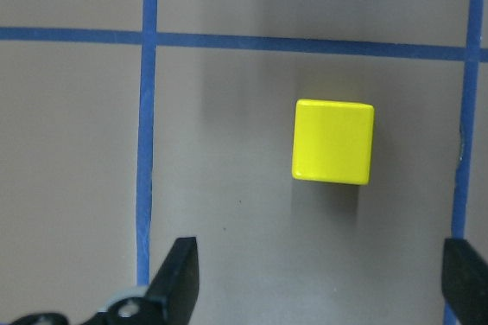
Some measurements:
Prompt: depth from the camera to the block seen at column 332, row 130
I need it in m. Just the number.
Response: 0.25

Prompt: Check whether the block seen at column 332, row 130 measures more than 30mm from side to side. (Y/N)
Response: Y

